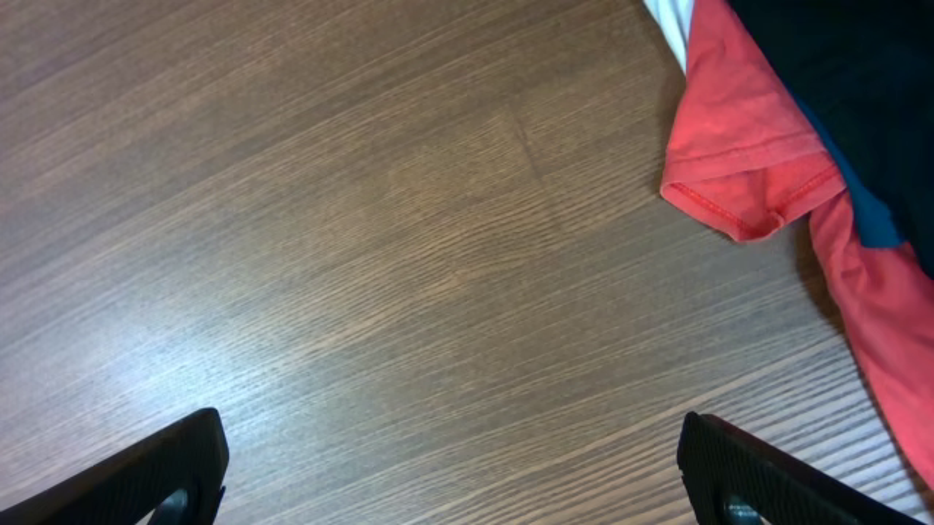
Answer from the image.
Aligning with the black garment located at (848, 48). Lateral correction? Vertical correction?
1: 225mm to the right; 70mm down
2: 225mm to the left; 70mm down
3: 225mm to the left; 70mm up
4: 225mm to the right; 70mm up
4
Estimate the distance from the camera to the black garment located at (848, 48).
1: 471mm
2: 161mm
3: 275mm
4: 807mm
3
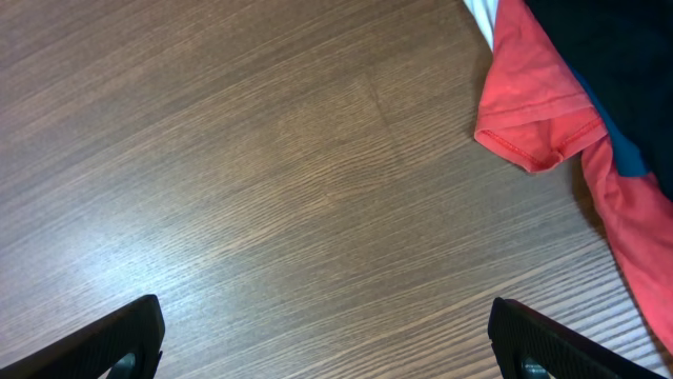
Aligning with the black garment located at (611, 35). Lateral correction? Vertical correction?
1: 224mm to the right; 70mm up
2: 224mm to the right; 70mm down
3: 224mm to the left; 70mm down
4: 224mm to the left; 70mm up
1
Estimate the distance from the camera to the black garment located at (611, 35).
1: 475mm
2: 159mm
3: 275mm
4: 822mm
3
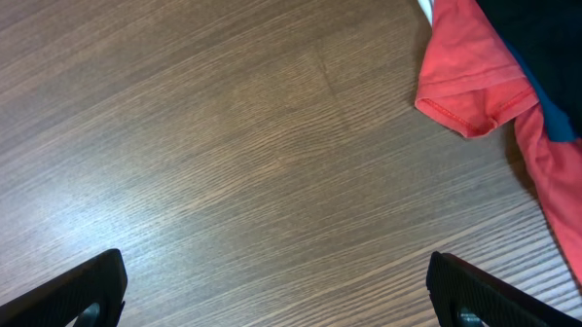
Aligning with the black garment located at (540, 9). Lateral correction? Vertical correction?
1: 225mm to the left; 70mm down
2: 225mm to the left; 70mm up
3: 225mm to the right; 70mm down
4: 225mm to the right; 70mm up
4
Estimate the distance from the camera to the black garment located at (540, 9).
1: 917mm
2: 275mm
3: 502mm
4: 1675mm
2
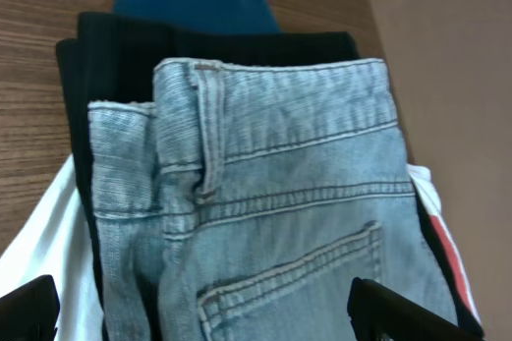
Estimate the distance from the camera to the denim located at (256, 201).
1: 149mm
2: 323mm
1
